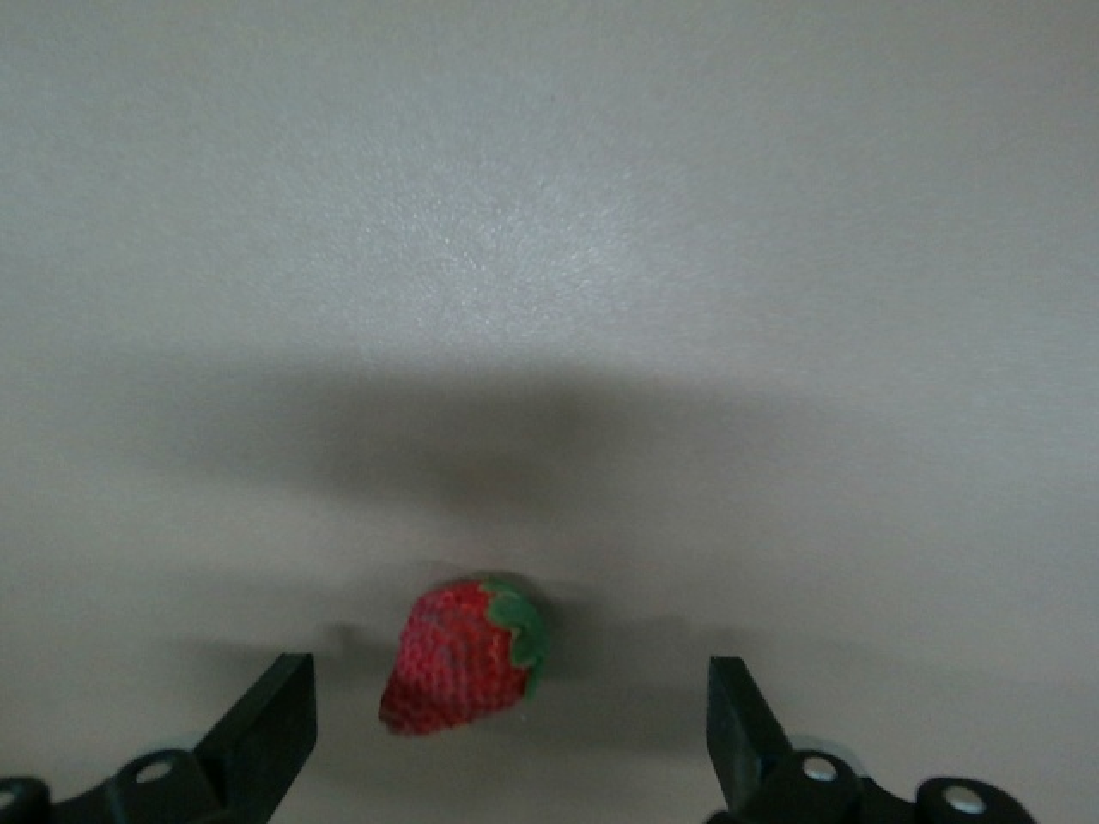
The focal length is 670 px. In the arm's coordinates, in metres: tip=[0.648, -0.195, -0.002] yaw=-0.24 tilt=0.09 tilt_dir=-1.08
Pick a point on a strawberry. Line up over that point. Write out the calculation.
Strawberry: at (461, 656)
Going straight down, the gripper lands at: (513, 671)
Gap right in the image ≈ -0.011 m
Gap up in the image ≈ 0.012 m
Image right, in the arm's axes = (cos(yaw), sin(yaw)) = (cos(-0.24), sin(-0.24)) = (0.971, -0.238)
Image up, in the arm's axes = (-sin(yaw), cos(yaw)) = (0.238, 0.971)
Move = gap right × image right + gap up × image up = -0.011 × (0.971, -0.238) + 0.012 × (0.238, 0.971) = (-0.008, 0.014) m
New position = tip + move = (0.648, -0.195) + (-0.008, 0.014) = (0.640, -0.181) m
Length of the move = √((-0.008)² + 0.014²) = 0.016 m
Lined up before the move (within 0.02 m)? 0.016 < 0.02, so yes
